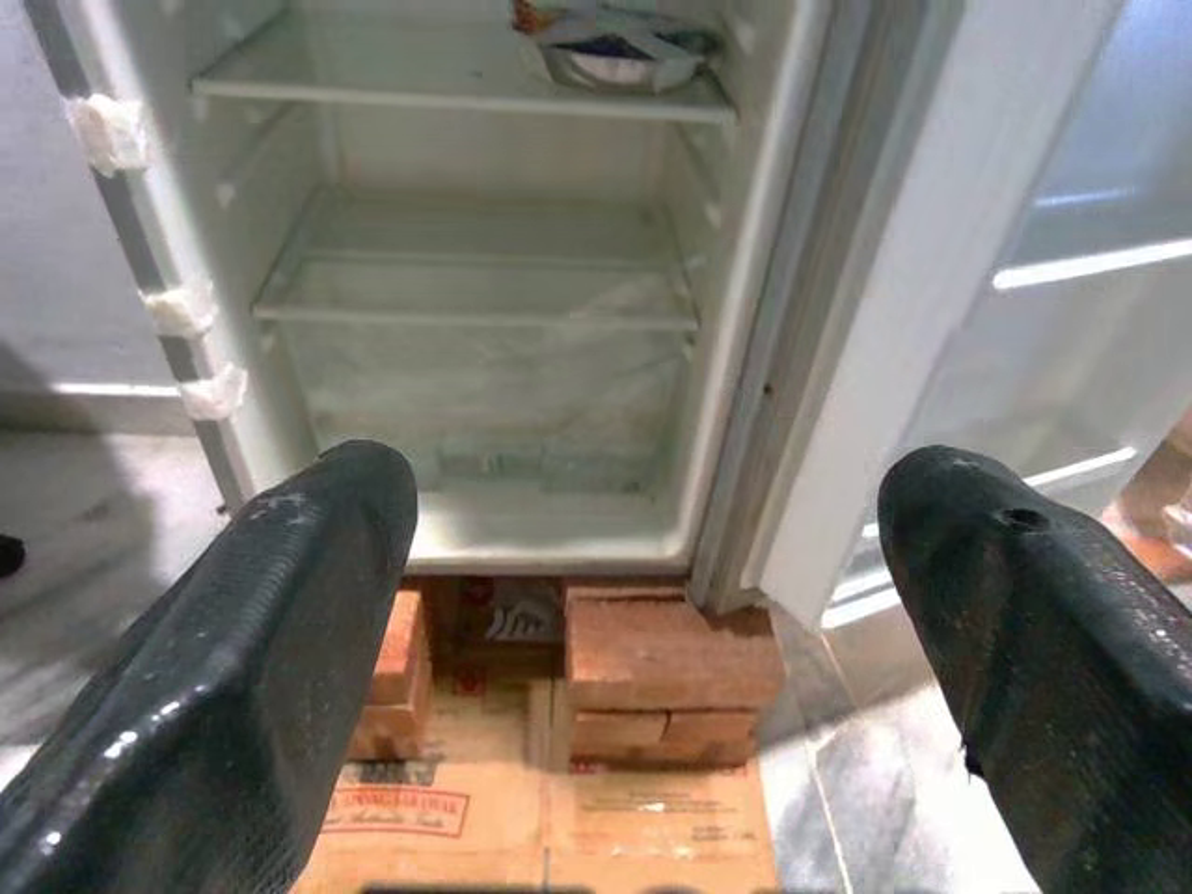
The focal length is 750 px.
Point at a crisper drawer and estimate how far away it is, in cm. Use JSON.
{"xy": [561, 408], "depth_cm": 72.6}
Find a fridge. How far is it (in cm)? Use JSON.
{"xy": [647, 326], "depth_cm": 66.3}
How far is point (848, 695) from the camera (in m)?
0.91
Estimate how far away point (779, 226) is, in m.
0.50
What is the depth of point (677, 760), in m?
0.81
